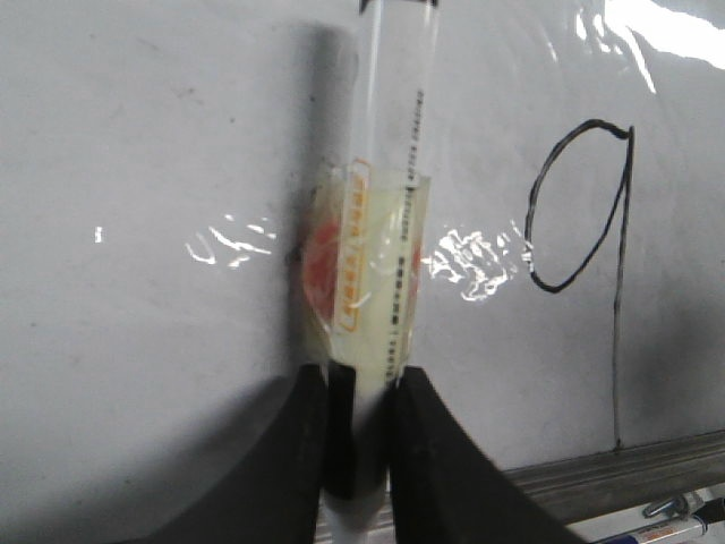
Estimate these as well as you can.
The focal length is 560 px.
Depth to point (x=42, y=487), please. 11.3 centimeters from the camera.
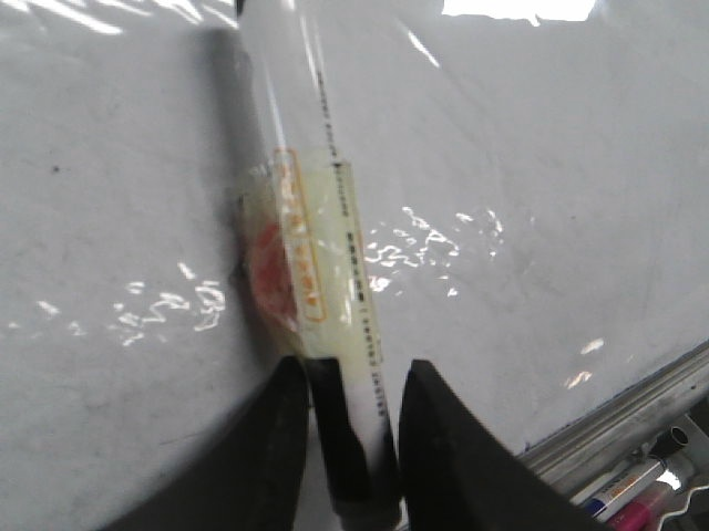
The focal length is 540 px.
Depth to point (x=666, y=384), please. 22.5 centimeters from the camera.
